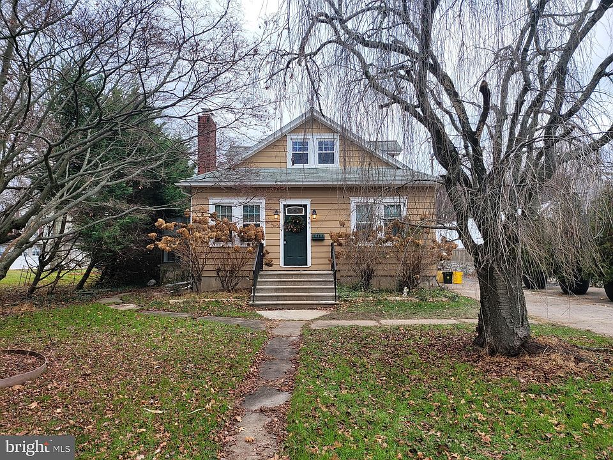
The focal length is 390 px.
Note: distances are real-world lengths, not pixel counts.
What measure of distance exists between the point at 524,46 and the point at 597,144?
1364 millimetres

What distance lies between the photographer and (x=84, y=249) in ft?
39.4

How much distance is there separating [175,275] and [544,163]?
13087 mm

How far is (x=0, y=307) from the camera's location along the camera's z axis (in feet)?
31.8

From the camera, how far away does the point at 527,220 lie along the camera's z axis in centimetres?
364

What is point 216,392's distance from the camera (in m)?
4.12

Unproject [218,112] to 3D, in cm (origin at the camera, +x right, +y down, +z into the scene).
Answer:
(-146, -194, 636)

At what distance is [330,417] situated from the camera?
3559mm

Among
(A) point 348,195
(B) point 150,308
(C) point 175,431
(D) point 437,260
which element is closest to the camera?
(C) point 175,431

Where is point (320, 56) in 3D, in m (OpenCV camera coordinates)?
(0.16, -2.00, 4.45)

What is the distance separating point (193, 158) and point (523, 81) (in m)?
6.32

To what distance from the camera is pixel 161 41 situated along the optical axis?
17.6ft

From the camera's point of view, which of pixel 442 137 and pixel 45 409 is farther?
pixel 442 137

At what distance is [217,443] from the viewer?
10.3 feet

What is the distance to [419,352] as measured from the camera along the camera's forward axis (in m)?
5.48

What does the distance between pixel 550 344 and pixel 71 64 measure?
7.87 meters

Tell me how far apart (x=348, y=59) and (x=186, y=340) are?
4.84m

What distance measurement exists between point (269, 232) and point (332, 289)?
3037 millimetres

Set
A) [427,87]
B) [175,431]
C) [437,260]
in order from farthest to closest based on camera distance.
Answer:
[437,260] → [427,87] → [175,431]

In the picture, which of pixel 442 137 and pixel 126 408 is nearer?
pixel 126 408

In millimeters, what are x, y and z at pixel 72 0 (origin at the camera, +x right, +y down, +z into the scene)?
(-3072, -3005, 5062)

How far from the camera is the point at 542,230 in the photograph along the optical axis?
367 cm

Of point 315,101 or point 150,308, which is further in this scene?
point 150,308
